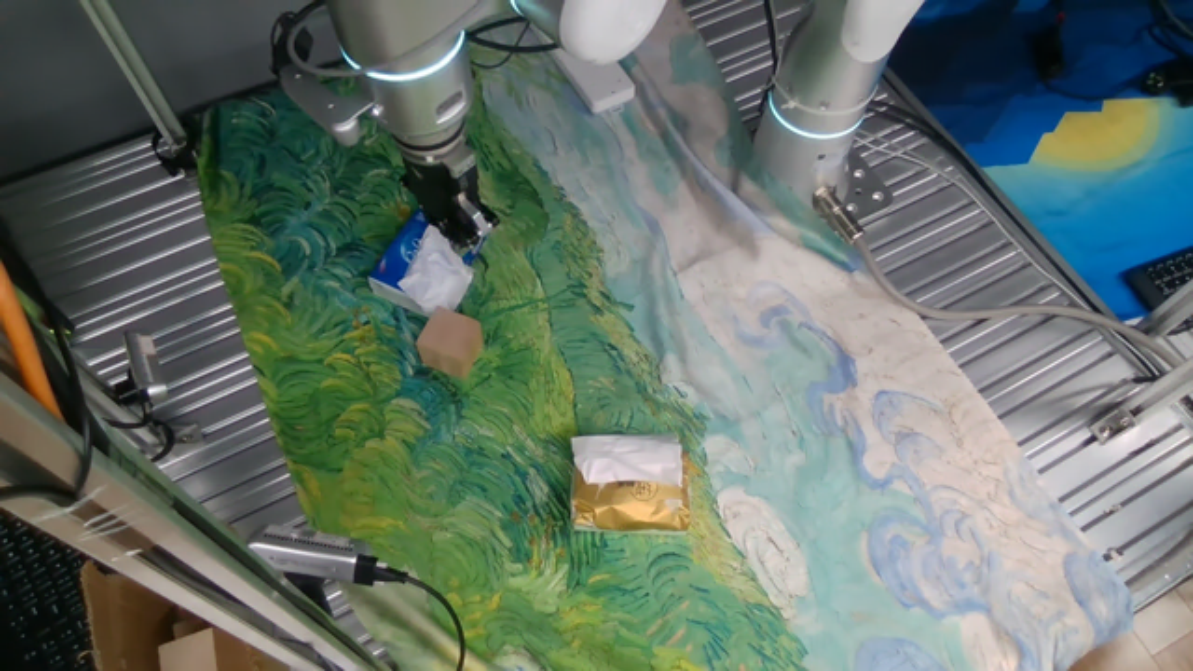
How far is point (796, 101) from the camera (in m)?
1.048
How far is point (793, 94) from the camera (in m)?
1.045
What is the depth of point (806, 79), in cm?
101.4
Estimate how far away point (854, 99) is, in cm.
102.7
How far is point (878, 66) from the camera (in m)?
0.994
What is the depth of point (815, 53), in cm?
98.1
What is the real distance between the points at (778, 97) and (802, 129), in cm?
5.0
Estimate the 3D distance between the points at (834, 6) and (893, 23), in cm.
7.1
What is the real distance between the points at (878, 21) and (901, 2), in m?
0.028
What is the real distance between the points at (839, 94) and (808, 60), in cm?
5.7
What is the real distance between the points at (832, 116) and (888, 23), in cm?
14.5
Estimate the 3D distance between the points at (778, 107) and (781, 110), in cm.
0.8
